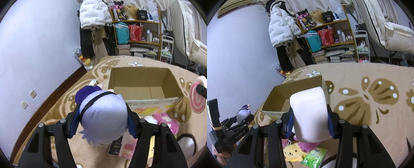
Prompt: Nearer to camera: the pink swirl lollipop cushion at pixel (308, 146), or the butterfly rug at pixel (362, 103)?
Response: The pink swirl lollipop cushion is closest.

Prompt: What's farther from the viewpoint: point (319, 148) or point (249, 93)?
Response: Point (249, 93), by depth.

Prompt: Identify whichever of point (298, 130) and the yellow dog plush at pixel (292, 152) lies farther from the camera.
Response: I think the yellow dog plush at pixel (292, 152).

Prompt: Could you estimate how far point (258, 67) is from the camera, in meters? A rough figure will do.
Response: Depth: 1.06m.

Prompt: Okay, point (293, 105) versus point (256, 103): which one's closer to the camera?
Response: That would be point (293, 105).

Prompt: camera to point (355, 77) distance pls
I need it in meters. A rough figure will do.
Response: Close to 0.37m.

